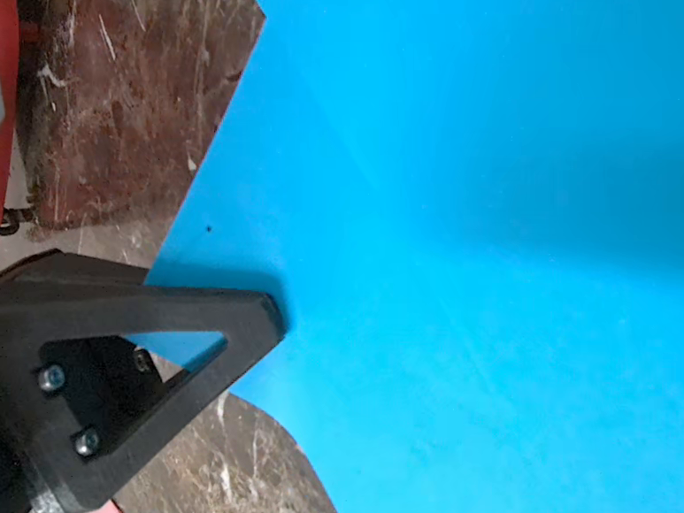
Q1. How much further from the lens than point (491,417) is point (90,324)? (Unit: mm) A rough figure will do. Don't use digits.
A1. Twenty-six millimetres.

Q2. Which is more close to camera, point (172,170) or point (13,343)?
A2. Point (13,343).

Q3. So is point (598,113) further from the camera than 40 millimetres, would you say? Write 1 for yes and 0 for no.
A3. 1

